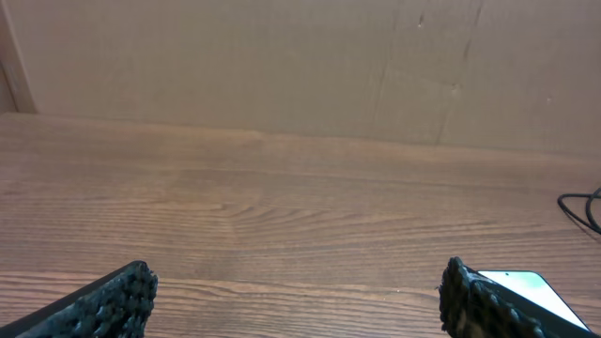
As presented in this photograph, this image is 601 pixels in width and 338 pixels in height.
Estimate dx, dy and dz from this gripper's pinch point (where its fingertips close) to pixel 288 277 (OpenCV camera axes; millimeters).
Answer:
(-12, 74, 210)

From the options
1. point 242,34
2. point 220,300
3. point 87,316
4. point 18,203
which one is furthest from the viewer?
point 242,34

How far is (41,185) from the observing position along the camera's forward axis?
0.40m

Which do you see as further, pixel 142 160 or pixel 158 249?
pixel 142 160

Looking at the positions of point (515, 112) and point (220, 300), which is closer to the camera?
point (220, 300)

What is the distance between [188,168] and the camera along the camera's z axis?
47.1 centimetres

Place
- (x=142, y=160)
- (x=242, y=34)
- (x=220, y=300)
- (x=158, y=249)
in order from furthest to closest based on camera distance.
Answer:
(x=242, y=34) → (x=142, y=160) → (x=158, y=249) → (x=220, y=300)

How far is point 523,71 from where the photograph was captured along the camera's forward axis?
0.57 meters

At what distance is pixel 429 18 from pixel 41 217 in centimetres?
63.9

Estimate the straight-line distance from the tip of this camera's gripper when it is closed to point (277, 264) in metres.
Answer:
0.23

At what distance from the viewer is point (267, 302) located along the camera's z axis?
27.8 centimetres

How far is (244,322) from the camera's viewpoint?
0.26 m

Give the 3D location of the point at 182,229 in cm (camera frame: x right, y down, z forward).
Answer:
(-13.7, 6.9, 35.1)

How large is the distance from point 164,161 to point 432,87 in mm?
502

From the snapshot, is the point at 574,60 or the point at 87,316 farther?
the point at 574,60

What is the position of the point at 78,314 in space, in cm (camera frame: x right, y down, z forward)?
(-4.8, 3.1, 6.5)

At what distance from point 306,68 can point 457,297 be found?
1.733 feet

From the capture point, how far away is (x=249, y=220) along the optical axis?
0.38m

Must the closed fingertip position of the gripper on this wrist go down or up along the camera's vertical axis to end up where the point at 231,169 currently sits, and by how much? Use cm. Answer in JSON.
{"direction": "up", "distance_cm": 3.4}

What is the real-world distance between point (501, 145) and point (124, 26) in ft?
2.53

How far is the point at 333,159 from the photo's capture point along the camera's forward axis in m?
0.54

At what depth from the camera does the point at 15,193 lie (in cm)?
38.2

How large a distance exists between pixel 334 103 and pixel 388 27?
16.2cm

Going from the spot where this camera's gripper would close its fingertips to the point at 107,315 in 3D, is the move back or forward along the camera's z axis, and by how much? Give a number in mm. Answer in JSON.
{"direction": "back", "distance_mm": 21}

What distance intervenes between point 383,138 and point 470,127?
178 mm

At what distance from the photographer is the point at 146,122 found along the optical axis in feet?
1.99

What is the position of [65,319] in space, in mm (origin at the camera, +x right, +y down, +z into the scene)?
(-48, 31, 61)
